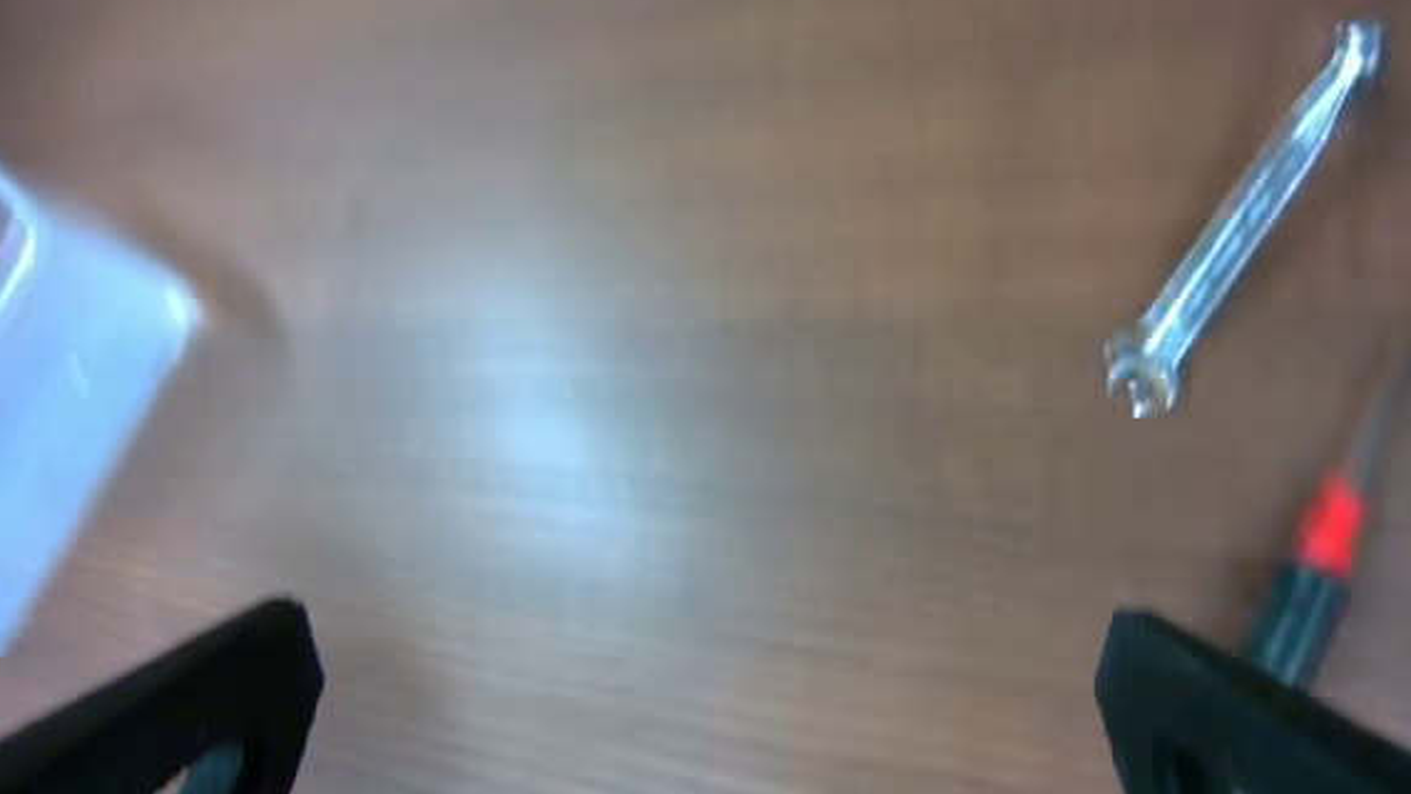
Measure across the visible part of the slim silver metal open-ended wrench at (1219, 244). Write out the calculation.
Physical size ≈ 13.1 cm
Edge pixels: (1128, 394), (1357, 21)
Apparent size = √((1357 − 1128)² + (394 − 21)²) = 438 px
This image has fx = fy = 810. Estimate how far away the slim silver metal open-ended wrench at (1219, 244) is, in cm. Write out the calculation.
Depth = focal length × physical size ÷ apparent size = 810 × 13.1 ÷ 438 = 24.2 cm
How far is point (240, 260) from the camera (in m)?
0.472
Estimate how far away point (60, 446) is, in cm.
43.7
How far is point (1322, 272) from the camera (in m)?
0.254
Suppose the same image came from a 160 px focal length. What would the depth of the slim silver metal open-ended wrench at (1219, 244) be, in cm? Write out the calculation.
Depth = focal length × physical size ÷ apparent size = 160 × 13.1 ÷ 438 = 4.8 cm
